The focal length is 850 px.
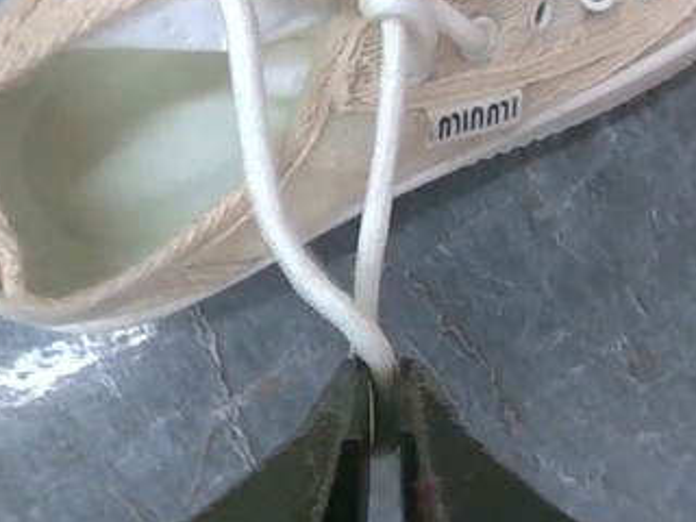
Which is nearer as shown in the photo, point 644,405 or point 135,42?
point 135,42

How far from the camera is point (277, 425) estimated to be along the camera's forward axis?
0.24 m

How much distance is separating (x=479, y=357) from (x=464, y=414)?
0.02 m

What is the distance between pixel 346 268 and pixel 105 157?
8.4cm

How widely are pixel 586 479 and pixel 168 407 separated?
0.12 meters

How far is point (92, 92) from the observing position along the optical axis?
0.16 metres

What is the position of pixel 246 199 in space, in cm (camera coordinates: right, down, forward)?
(-1.8, -1.1, 15.7)

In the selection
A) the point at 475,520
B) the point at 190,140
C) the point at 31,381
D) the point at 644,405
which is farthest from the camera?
the point at 644,405

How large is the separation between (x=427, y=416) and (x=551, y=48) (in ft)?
0.31

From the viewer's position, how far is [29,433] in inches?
9.13

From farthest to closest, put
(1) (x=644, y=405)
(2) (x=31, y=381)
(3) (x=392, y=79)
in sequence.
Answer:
(1) (x=644, y=405) → (2) (x=31, y=381) → (3) (x=392, y=79)

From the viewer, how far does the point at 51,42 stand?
5.54 inches

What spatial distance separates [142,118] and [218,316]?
79 mm

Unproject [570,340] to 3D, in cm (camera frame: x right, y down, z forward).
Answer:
(6.5, 2.3, 24.6)

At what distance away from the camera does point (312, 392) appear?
0.24 metres

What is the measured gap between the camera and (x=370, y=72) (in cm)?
15.6

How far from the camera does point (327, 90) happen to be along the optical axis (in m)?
0.16

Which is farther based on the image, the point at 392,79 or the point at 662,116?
the point at 662,116

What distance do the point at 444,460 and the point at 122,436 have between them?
156 millimetres

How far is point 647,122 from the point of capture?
23.8cm

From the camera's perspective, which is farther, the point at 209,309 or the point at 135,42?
the point at 209,309

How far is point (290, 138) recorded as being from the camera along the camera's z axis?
157mm

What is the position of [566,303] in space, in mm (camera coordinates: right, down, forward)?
(64, 12, 244)
